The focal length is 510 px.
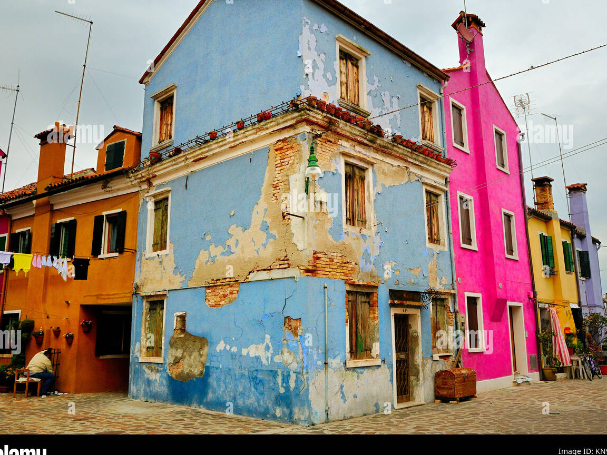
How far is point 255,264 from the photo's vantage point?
1103cm

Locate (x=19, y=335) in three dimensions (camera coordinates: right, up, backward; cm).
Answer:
(-919, -349, -1654)

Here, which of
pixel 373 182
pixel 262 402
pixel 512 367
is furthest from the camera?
pixel 512 367

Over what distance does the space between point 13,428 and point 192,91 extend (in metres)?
8.90

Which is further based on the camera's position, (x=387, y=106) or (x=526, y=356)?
(x=526, y=356)

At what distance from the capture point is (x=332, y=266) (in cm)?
1055

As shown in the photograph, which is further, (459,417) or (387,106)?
(387,106)

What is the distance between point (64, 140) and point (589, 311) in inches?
934

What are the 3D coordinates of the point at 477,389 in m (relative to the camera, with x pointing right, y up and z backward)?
(4.93, -4.59, -14.30)

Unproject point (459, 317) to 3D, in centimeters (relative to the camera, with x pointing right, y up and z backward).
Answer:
(431, -249, -1400)

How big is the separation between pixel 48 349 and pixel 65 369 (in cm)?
79

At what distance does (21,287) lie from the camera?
17767mm

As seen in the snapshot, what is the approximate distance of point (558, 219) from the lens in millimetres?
21487

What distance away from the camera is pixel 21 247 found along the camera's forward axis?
60.7 feet

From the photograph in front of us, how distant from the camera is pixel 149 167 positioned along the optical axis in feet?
47.4

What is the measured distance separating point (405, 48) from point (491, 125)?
524cm

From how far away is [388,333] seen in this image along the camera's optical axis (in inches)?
457

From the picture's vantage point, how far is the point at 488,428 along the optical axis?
909 cm

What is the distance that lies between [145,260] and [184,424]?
5.60m

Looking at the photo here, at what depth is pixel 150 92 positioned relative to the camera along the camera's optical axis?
15326 mm

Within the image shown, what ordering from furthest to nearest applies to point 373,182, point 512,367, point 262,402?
point 512,367
point 373,182
point 262,402

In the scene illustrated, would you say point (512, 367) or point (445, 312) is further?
point (512, 367)

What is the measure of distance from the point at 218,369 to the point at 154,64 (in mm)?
9393
